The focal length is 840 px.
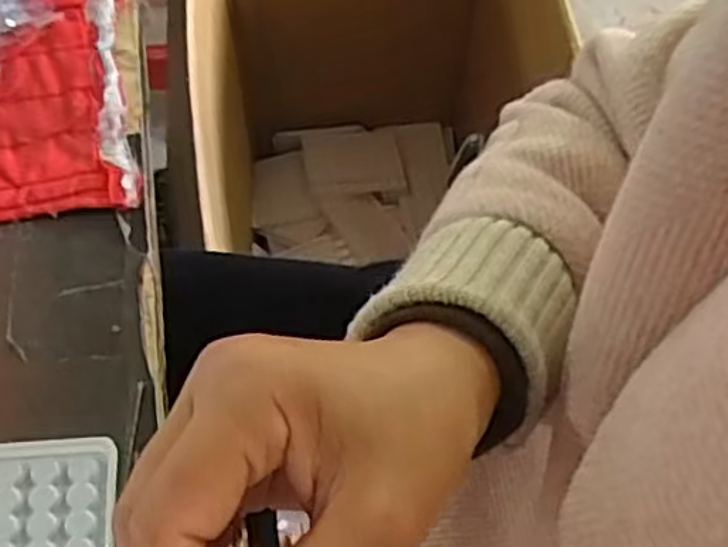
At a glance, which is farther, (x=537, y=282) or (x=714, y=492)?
(x=537, y=282)

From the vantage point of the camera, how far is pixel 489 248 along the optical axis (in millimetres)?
292

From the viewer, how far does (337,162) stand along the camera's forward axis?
118.7 centimetres

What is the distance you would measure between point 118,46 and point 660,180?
32.9cm

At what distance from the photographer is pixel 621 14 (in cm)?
149.3

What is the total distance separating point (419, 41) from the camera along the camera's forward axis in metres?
1.110

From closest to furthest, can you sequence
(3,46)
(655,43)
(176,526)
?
1. (176,526)
2. (655,43)
3. (3,46)

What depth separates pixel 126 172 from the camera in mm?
422

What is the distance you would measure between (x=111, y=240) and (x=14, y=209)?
52 millimetres

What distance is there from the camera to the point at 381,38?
1096mm

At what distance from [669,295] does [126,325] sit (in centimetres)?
24.4

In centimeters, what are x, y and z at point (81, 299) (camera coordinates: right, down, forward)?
(-13.6, 1.3, 39.6)

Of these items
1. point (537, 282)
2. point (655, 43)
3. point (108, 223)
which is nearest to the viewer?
point (537, 282)

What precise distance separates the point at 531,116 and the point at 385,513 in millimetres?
213

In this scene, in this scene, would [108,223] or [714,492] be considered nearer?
[714,492]

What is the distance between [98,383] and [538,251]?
20.6 cm

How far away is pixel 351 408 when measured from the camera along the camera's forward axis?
215 mm

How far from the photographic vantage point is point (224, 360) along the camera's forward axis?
0.709 feet

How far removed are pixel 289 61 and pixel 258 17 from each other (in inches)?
3.21

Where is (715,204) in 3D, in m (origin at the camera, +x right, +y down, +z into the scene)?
(0.094, -0.018, 0.237)

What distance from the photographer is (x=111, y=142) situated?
43.4cm

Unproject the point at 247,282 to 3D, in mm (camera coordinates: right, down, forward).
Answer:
(-80, 7, 566)
